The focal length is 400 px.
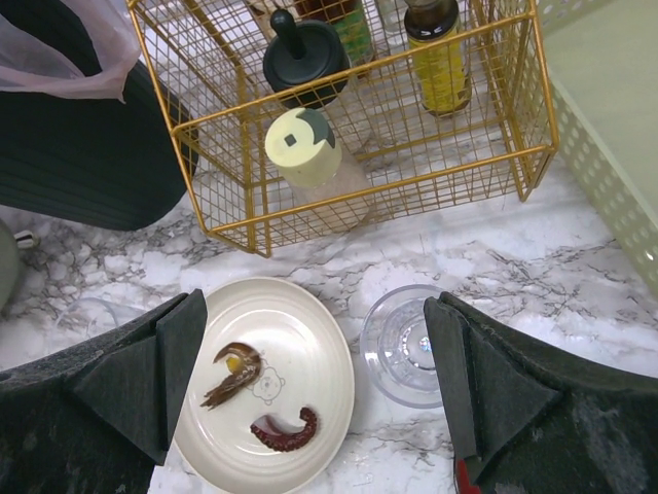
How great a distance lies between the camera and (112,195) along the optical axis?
1.314 ft

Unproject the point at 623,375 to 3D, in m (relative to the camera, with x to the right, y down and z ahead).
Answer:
(0.053, 0.023, 0.073)

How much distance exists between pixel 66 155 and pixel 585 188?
439mm

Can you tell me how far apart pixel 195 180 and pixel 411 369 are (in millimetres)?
323

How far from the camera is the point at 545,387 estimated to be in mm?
69

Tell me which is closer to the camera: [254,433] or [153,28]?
[153,28]

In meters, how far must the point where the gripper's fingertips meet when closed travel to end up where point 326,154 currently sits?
0.151

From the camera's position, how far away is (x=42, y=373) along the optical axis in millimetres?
77

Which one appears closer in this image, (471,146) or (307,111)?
(307,111)

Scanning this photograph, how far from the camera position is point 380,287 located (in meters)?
0.385

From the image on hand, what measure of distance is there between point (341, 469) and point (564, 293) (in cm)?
24.7

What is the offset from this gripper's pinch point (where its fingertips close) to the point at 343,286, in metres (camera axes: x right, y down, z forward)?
(0.017, 0.016, 0.246)

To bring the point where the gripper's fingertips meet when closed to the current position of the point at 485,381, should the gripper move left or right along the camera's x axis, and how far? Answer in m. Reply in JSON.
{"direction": "right", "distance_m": 0.042}

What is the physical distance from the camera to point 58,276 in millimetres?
511

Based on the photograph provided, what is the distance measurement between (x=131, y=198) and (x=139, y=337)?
36.6cm

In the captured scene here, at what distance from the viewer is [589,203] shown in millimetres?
344

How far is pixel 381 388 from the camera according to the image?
358 millimetres

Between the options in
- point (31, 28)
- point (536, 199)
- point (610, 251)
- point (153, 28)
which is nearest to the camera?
point (31, 28)

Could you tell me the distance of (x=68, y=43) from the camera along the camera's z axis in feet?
0.939

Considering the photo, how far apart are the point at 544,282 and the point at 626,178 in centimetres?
10.9

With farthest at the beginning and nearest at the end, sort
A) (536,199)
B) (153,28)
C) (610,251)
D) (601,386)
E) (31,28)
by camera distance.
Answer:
(536,199) > (610,251) > (153,28) > (31,28) > (601,386)

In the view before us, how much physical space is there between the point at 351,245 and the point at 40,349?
0.412m

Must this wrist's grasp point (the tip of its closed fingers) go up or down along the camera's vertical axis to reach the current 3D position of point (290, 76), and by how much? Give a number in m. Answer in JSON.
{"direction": "up", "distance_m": 0.144}

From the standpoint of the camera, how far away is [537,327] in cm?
33.7

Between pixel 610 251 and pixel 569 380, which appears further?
pixel 610 251

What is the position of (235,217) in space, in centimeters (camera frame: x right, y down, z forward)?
(-10.6, -3.6, 44.4)

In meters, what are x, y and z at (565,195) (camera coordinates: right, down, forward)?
(0.206, -0.048, 0.352)
